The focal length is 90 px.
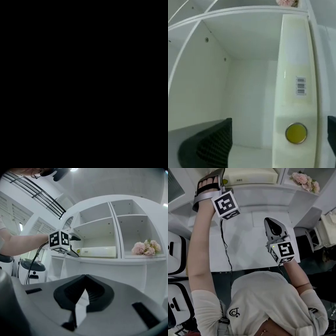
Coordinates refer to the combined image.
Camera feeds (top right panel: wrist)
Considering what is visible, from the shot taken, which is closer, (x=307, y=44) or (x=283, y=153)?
(x=283, y=153)

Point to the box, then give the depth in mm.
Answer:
[295,100], 105 mm

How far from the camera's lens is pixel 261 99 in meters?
0.360

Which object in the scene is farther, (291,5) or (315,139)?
(291,5)

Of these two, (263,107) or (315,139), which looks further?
(263,107)

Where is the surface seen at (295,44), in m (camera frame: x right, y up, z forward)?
(0.070, 0.068, 0.127)

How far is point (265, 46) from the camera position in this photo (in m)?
0.307

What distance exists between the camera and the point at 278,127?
0.105 metres

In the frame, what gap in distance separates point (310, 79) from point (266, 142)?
31.6 cm

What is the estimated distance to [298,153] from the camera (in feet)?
0.288

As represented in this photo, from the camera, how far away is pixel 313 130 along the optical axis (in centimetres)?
9.1

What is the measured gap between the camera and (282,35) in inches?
5.56

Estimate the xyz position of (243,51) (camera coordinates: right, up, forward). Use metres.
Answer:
(-0.041, 0.136, 0.366)

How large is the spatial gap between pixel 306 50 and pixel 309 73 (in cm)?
4.4

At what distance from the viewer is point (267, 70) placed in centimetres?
38.4

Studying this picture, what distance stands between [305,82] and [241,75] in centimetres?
32.7

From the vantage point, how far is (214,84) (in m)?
0.342

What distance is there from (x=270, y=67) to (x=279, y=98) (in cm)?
29.0
